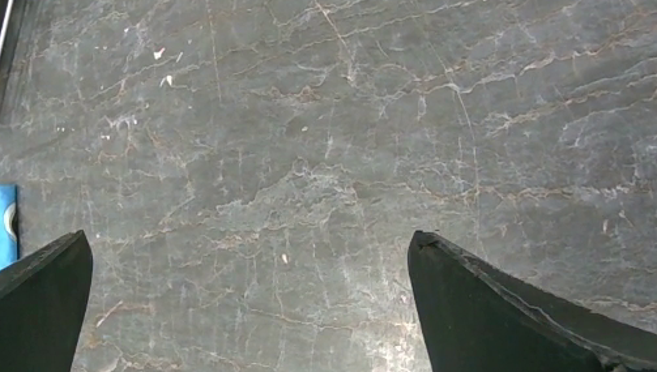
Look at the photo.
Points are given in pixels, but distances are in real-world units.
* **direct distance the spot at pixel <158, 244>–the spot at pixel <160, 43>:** 14.5 cm
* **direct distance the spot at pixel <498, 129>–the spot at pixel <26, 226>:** 38.5 cm
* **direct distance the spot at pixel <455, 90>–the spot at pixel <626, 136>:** 7.5 cm
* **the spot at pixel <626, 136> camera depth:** 24.7 cm
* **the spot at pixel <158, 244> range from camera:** 37.1 cm
